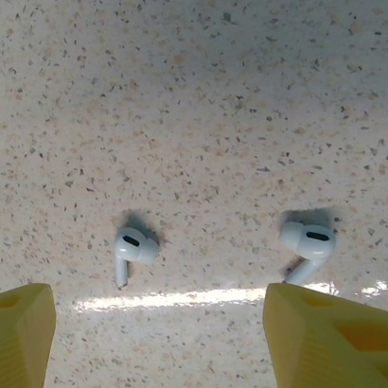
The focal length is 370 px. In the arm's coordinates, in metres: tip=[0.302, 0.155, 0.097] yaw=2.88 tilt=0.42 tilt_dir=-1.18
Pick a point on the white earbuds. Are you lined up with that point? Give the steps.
White earbuds: at (132, 247)
Where the gripper would land: (205, 215)
Gap right in the image ≈ -0.033 m
Gap up in the image ≈ -0.014 m
Image right, in the arm's axes = (cos(yaw), sin(yaw)) = (cos(2.88), sin(2.88)) = (-0.966, 0.259)
Image up, in the arm's axes = (-sin(yaw), cos(yaw)) = (-0.259, -0.966)
Move = gap right * image right + gap up * image up = -0.033 * (-0.966, 0.259) + (-0.014) * (-0.259, -0.966) = (0.036, 0.005) m
Target = tip + move = (0.302, 0.155) + (0.036, 0.005) = (0.338, 0.160) m
Distance to move = sqrt(0.036^2 + 0.005^2) = 0.036 m
Lined up (within 0.02 m)? 0.036 >= 0.02, so no
